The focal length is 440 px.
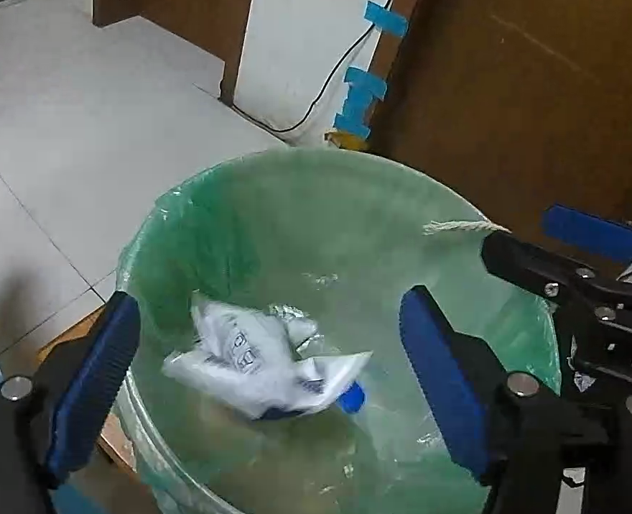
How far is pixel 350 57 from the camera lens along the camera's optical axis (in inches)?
44.54

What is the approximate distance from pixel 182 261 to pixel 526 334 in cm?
21.6

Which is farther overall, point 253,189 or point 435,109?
point 435,109

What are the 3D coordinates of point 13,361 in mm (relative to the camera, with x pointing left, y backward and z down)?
(646, -782, 257)

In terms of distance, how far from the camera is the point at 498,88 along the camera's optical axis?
3.799 ft

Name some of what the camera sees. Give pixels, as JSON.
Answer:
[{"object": "bin", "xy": [423, 481]}, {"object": "crumpled white wrapper", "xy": [261, 361]}]

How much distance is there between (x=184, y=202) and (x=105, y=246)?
3.044 ft

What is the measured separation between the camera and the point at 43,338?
84.3 cm

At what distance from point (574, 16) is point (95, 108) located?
153.6 centimetres

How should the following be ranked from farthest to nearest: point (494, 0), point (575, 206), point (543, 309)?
1. point (575, 206)
2. point (494, 0)
3. point (543, 309)

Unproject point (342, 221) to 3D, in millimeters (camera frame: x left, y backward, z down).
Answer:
(-19, -314, -25)

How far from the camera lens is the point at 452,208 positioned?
300 mm

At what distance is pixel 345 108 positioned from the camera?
1.217 m

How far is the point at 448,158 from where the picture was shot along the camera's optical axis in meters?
1.395

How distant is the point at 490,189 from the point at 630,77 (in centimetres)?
60.1

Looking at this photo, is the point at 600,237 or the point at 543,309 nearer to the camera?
the point at 600,237

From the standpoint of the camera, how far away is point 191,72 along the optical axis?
157.3 cm

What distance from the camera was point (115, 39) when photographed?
5.267ft
